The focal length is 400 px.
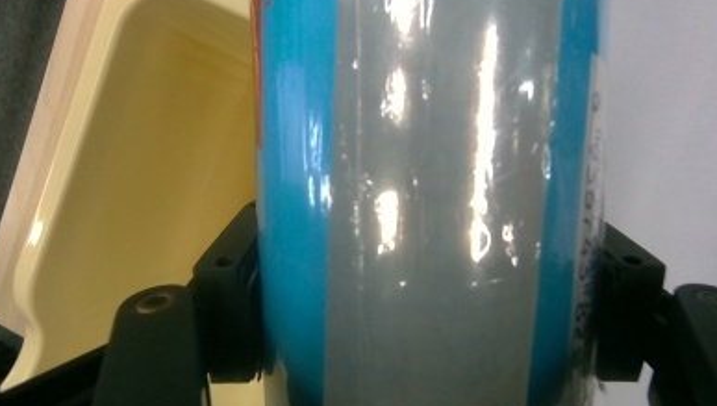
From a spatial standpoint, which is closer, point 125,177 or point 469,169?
point 469,169

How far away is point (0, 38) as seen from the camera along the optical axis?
1.391 m

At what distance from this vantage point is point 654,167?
253 millimetres

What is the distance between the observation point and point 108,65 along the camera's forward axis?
0.151 meters

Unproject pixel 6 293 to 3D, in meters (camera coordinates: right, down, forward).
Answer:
(-0.314, 0.081, 0.368)

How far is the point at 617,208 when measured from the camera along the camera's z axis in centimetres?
25.9

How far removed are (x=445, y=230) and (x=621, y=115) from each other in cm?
25.9

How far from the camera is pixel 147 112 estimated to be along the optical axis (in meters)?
0.176

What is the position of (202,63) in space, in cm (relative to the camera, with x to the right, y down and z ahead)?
(-7.4, -6.6, 19.2)

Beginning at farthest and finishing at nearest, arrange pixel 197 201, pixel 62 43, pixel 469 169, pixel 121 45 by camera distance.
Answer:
pixel 62 43
pixel 197 201
pixel 121 45
pixel 469 169

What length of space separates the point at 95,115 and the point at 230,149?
0.089 m

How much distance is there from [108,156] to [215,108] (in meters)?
0.062

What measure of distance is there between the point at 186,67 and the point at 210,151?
0.171 ft

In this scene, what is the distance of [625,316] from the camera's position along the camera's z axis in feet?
0.227

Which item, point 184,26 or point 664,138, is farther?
point 664,138

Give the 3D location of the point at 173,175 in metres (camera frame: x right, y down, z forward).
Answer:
(-0.094, -0.014, 0.208)

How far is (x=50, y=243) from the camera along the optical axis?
16.3 centimetres

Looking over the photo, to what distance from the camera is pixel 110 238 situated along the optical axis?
0.187 m

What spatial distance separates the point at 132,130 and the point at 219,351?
5.32 inches

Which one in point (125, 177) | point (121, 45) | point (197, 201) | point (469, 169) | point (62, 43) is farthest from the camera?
point (62, 43)

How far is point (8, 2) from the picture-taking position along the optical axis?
1367 millimetres

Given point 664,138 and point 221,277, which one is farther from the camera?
point 664,138

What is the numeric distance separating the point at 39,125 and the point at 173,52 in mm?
260
